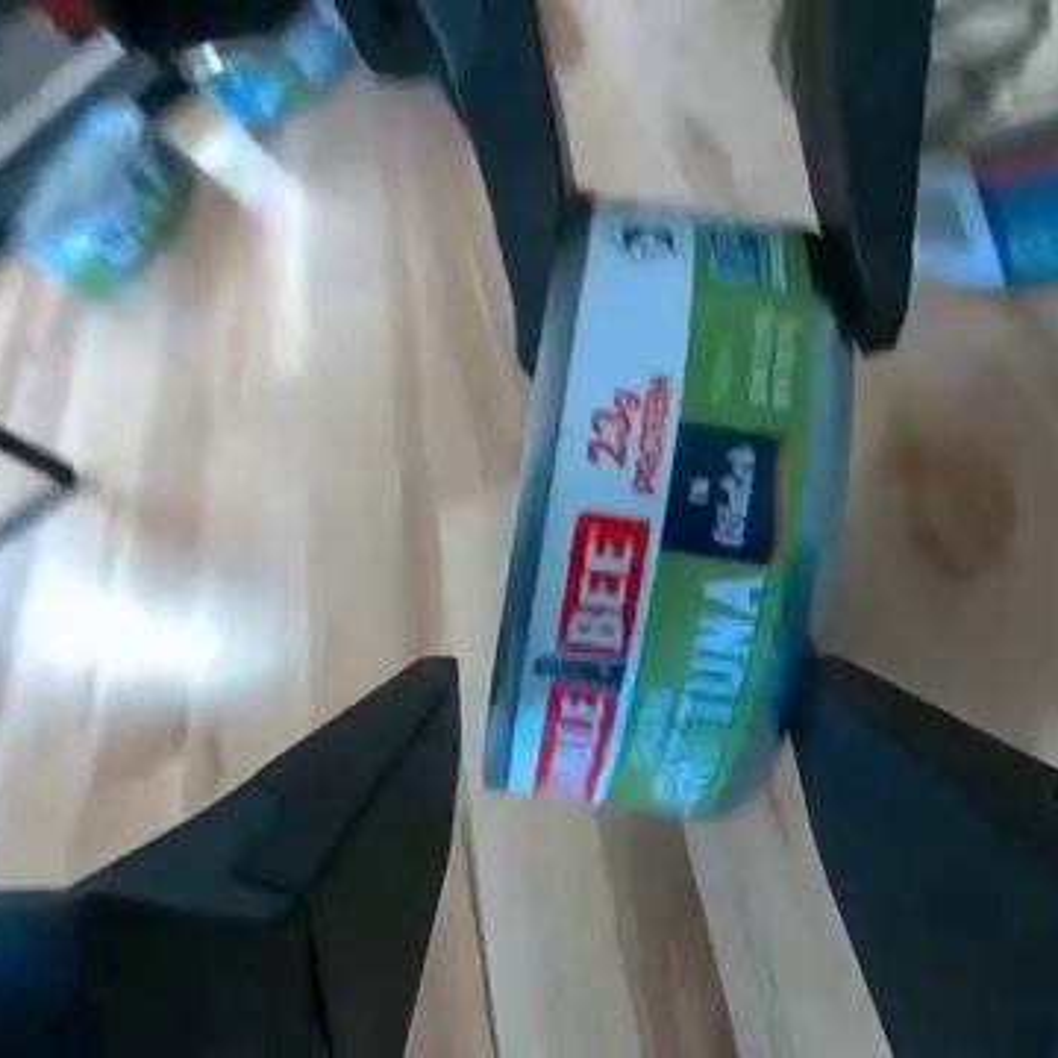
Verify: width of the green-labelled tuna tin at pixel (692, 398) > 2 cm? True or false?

True.

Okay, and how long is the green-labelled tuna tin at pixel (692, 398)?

About 6.8 cm.

